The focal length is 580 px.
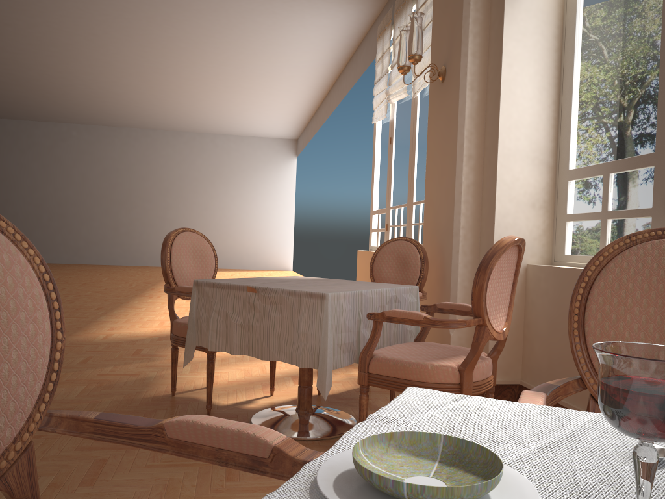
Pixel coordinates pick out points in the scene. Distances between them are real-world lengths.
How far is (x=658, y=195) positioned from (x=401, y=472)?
7.83 ft

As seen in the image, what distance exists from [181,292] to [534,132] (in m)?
2.09

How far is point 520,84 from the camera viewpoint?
3.15 m

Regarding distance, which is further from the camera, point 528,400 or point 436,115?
point 436,115

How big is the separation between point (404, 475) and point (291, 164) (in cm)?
1735

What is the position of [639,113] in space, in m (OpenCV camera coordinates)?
(1.37, -0.64, 2.56)

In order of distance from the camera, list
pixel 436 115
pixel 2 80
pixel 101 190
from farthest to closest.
pixel 101 190 → pixel 2 80 → pixel 436 115

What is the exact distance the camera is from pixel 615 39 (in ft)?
9.01

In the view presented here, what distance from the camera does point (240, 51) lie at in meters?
9.53

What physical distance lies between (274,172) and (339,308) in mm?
15483

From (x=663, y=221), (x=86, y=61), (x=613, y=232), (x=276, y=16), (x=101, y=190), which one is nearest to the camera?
(x=663, y=221)

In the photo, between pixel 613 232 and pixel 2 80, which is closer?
pixel 613 232

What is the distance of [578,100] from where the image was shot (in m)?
3.03

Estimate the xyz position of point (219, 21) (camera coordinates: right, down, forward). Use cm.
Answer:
(-163, -338, 827)

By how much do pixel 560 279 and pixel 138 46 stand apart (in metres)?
8.71

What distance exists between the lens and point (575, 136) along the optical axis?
3041mm

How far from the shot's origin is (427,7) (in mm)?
5364

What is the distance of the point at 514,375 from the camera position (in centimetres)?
319

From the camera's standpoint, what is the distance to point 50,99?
1350 centimetres

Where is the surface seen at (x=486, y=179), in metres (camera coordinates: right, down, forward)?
(0.87, -0.44, 3.27)

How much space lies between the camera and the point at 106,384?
3.35 m

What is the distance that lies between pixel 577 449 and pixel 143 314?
6367 mm

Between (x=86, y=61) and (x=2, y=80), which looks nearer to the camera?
(x=86, y=61)
